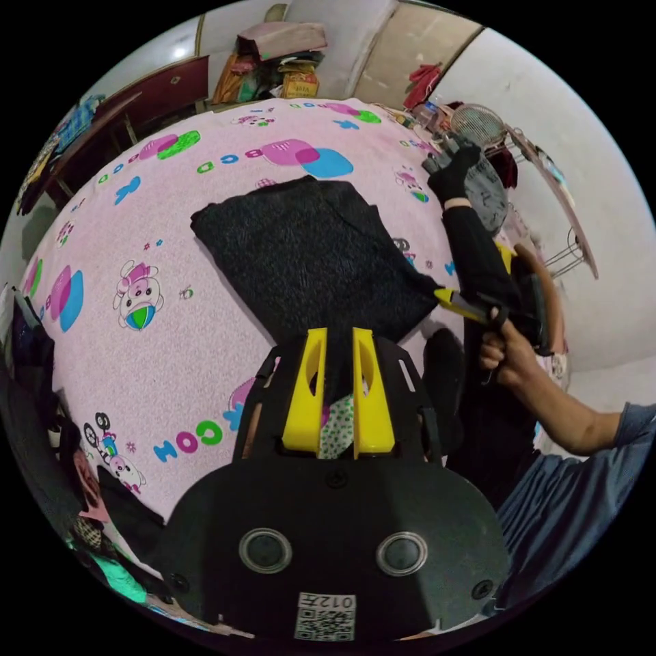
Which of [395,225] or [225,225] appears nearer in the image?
[225,225]

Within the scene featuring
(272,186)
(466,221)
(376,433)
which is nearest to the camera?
(376,433)

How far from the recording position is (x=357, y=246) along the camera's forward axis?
11.97 inches

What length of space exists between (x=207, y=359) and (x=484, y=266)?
0.59 metres

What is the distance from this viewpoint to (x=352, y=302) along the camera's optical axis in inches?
11.65

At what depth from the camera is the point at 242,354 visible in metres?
0.28

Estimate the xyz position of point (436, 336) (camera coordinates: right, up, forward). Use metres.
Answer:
(0.195, -0.006, 0.324)

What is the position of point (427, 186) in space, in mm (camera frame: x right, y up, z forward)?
(315, 480, 469)

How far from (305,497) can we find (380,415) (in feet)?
0.14

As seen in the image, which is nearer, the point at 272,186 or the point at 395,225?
the point at 272,186

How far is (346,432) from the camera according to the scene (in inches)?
11.79

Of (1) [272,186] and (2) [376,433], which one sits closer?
(2) [376,433]

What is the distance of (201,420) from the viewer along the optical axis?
9.65 inches

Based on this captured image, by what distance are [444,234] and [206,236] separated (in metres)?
0.56

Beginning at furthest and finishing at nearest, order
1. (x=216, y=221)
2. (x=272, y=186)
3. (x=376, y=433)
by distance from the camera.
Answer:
(x=272, y=186) → (x=216, y=221) → (x=376, y=433)

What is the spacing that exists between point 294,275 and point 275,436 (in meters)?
0.25

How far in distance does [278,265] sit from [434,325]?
33.1cm

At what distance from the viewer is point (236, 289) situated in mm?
260

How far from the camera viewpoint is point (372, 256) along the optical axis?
0.31 m

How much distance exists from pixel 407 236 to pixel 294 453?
471 millimetres

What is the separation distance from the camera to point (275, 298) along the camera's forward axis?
26.7 cm

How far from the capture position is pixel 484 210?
469mm

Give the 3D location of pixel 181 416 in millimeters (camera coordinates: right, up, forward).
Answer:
(-242, -134, 235)
